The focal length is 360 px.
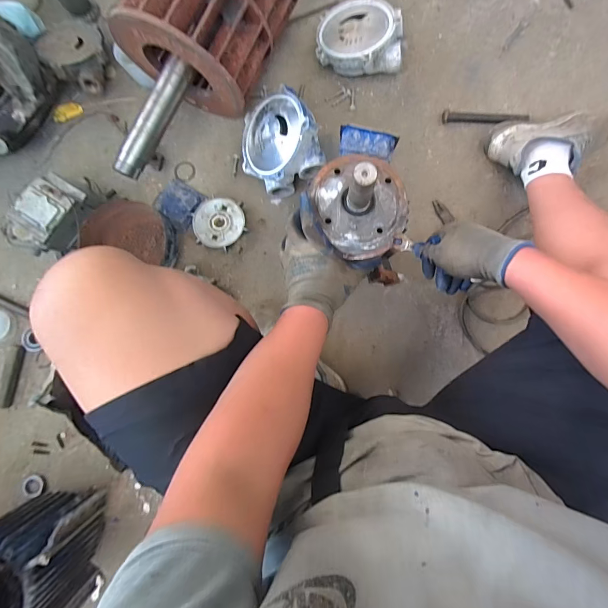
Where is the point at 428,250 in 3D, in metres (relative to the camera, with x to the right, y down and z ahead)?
(0.183, -0.081, 0.499)

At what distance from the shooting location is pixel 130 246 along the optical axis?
35.96 inches

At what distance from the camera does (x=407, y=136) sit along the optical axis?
859 millimetres

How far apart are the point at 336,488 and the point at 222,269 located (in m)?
0.630

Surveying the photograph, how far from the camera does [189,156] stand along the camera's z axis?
2.988ft

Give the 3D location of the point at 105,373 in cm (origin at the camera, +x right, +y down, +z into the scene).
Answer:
(-18.9, 6.3, 37.6)

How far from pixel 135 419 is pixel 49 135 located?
90.5cm

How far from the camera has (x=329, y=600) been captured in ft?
0.793

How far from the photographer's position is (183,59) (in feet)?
2.286

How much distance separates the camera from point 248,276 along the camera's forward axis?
88.9 cm

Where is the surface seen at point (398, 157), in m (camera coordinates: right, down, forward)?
(0.244, -0.379, 0.861)

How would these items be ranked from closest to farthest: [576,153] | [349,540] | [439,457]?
[349,540] → [439,457] → [576,153]

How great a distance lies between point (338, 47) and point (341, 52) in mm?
15

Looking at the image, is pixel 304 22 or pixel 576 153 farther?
pixel 304 22

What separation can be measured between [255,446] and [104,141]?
92.1 cm

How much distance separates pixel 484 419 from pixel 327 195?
0.374m

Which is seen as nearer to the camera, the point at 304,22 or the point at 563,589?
the point at 563,589

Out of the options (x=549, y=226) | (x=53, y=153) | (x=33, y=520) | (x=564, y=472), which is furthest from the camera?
(x=53, y=153)

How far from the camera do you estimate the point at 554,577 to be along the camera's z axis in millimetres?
241

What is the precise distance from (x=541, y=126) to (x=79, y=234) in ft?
3.614

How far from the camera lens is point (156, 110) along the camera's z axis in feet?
2.408

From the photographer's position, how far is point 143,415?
0.397 meters

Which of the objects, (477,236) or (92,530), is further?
(92,530)
